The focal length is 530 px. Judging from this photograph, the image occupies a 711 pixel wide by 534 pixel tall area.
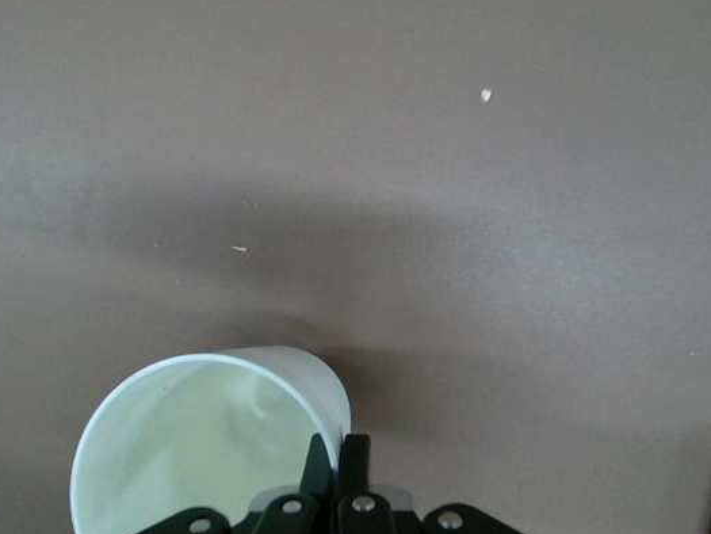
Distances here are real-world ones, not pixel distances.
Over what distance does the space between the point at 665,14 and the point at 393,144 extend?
124mm

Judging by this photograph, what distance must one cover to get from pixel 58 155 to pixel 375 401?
0.181 metres

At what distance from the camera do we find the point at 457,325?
0.735 feet

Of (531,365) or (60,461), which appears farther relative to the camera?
(60,461)

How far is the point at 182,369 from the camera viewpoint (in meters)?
0.181

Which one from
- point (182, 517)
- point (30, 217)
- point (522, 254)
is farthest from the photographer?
point (30, 217)

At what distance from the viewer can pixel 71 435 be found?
0.245 metres

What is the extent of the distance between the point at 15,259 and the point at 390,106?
0.605 feet

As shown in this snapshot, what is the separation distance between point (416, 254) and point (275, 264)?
0.202 ft

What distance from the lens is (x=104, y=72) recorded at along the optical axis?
0.777 ft

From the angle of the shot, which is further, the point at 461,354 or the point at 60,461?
the point at 60,461

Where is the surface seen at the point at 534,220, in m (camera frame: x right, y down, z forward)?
(0.076, -0.020, 0.219)

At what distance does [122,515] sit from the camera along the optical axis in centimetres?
16.7

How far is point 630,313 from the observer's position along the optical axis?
21.6 centimetres

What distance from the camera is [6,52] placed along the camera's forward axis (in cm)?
24.1

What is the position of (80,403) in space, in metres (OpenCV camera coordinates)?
(-0.127, 0.063, 0.244)

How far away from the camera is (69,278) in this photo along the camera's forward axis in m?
0.242

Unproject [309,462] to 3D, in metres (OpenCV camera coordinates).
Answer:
(-0.012, 0.053, 0.141)

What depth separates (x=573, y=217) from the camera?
21.7cm

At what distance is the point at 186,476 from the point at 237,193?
117 millimetres

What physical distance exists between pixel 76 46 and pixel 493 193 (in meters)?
0.196

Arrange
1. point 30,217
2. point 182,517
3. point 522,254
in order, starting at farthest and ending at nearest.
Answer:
point 30,217
point 522,254
point 182,517

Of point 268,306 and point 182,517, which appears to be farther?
point 268,306
